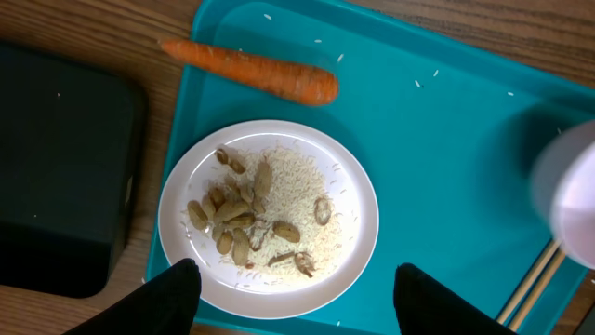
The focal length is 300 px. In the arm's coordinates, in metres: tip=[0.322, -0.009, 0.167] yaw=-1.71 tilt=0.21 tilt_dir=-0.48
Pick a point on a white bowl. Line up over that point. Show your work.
White bowl: at (253, 299)
Spot straight below the gripper: (283, 158)
Error right in the image ~ -0.030 m
Error up in the image ~ -0.139 m
Image right, in the arm's axes = (cos(yaw), sin(yaw)) = (cos(-1.71), sin(-1.71)) = (-0.139, -0.990)
Image up, in the arm's axes = (-sin(yaw), cos(yaw)) = (0.990, -0.139)
Move = error right * image right + error up * image up = -0.030 * (-0.139, -0.990) + (-0.139) * (0.990, -0.139) = (-0.133, 0.049) m
Target = tip + move = (0.322, -0.009) + (-0.133, 0.049) = (0.189, 0.040) m
Length of the move = sqrt((-0.133)**2 + 0.049**2) = 0.142 m
Lined up before moving (within 0.02 m)? 0.142 >= 0.02, so no
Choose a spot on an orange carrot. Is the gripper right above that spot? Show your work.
Orange carrot: at (300, 83)
Spot straight below the gripper: (283, 158)
Error right in the image ~ 0.012 m
Error up in the image ~ 0.060 m
Image right, in the arm's axes = (cos(yaw), sin(yaw)) = (cos(-1.71), sin(-1.71)) = (-0.139, -0.990)
Image up, in the arm's axes = (-sin(yaw), cos(yaw)) = (0.990, -0.139)
Move = error right * image right + error up * image up = 0.012 * (-0.139, -0.990) + 0.060 * (0.990, -0.139) = (0.058, -0.020) m
Target = tip + move = (0.322, -0.009) + (0.058, -0.020) = (0.380, -0.029) m
Length of the move = sqrt(0.058**2 + (-0.020)**2) = 0.061 m
Lined up (within 0.02 m)? 0.061 >= 0.02, so no
